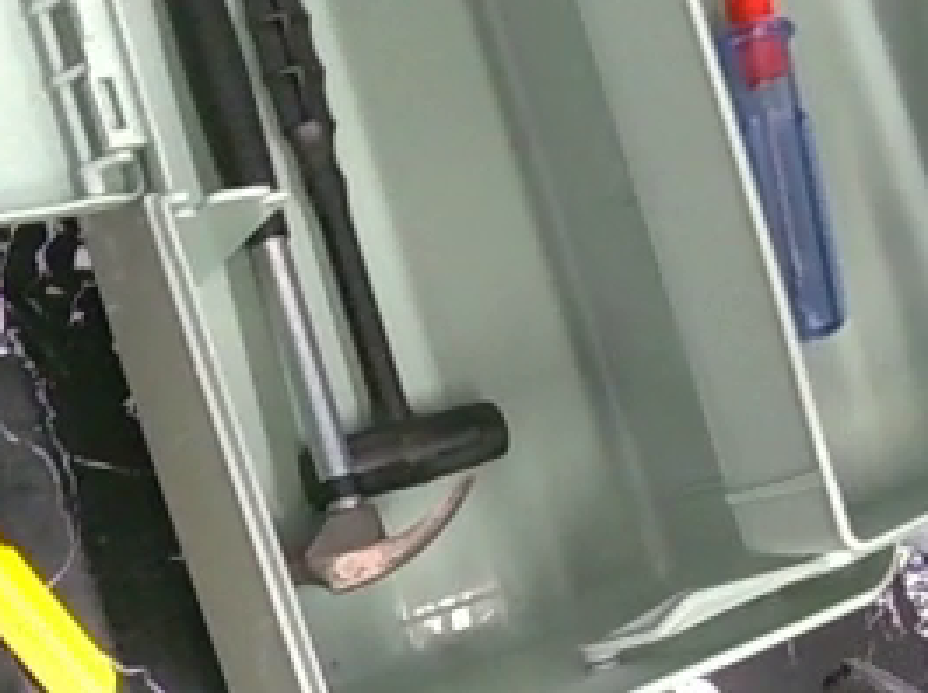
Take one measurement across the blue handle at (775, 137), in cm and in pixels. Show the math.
True size ≈ 9.5 cm
Edges: (754, 27), (816, 339)
Size in pixels = √((816 - 754)² + (339 - 27)²) = 318 px
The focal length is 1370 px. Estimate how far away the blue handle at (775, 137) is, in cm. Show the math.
Distance from the camera = focal length × true size / size in pixels = 1370 × 9.5 / 318 = 40.9 cm
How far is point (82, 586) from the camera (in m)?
0.434
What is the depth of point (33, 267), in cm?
44.1
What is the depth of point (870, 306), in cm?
42.9
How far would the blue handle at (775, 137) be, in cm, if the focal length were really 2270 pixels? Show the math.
Distance from the camera = focal length × true size / size in pixels = 2270 × 9.5 / 318 = 67.8 cm
